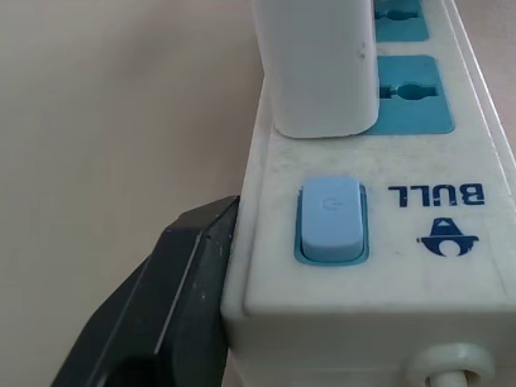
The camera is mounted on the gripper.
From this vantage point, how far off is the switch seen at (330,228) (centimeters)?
8.6
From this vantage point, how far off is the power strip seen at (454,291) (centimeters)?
7.9
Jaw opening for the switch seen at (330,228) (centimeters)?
1.1
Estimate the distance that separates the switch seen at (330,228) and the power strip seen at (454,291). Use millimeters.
23
